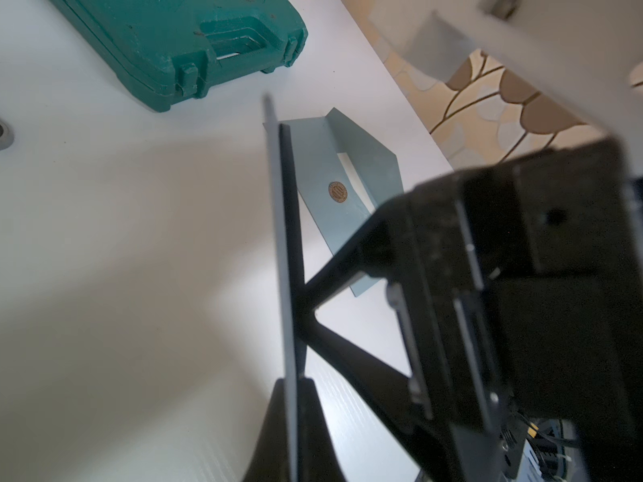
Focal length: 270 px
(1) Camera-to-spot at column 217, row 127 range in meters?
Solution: about 0.274 m
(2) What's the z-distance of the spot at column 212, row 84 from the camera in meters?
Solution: about 0.265 m
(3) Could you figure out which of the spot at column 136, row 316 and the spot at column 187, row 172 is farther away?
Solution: the spot at column 187, row 172
